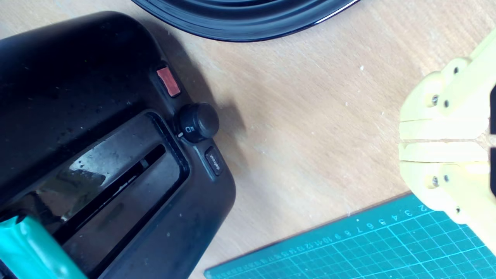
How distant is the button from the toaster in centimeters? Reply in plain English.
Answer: Straight-line distance, the toaster to the button: 13.9 cm.
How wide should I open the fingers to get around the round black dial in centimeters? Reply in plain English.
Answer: The width of the round black dial is 3.7 cm.
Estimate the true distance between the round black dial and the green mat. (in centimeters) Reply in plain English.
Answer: The green mat lies at a distance from the round black dial of about 23.6 cm.
